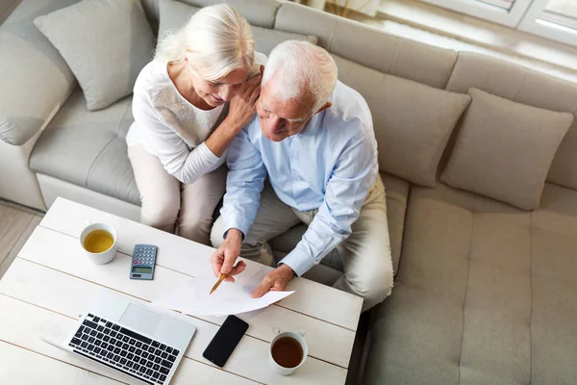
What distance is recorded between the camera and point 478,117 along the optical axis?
1867 mm

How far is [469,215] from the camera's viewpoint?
2008 mm

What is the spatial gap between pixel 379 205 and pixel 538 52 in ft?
4.63

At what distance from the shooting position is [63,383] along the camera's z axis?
1.21 metres

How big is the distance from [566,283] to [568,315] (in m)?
0.14

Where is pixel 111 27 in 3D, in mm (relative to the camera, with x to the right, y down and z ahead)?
(-698, -649, 1856)

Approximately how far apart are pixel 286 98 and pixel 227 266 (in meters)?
0.54

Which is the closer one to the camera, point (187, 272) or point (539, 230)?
point (187, 272)

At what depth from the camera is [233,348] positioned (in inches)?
51.8

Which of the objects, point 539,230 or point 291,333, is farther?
point 539,230

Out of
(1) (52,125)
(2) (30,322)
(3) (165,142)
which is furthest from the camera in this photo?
(1) (52,125)

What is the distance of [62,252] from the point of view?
140cm

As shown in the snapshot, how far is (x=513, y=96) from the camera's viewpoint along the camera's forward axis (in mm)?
1905

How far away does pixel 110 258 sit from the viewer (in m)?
1.39

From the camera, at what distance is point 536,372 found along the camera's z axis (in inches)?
64.5

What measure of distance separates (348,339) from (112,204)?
104 centimetres

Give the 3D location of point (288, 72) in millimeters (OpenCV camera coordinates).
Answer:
(1, -295, 1162)

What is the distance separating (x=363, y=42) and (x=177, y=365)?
1387 mm

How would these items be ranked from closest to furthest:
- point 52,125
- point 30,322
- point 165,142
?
point 30,322 → point 165,142 → point 52,125

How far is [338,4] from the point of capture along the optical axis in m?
2.47

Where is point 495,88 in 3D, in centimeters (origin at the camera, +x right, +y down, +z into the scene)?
(83, -42, 190)

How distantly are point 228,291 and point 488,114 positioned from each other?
122 centimetres

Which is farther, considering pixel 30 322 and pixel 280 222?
pixel 280 222
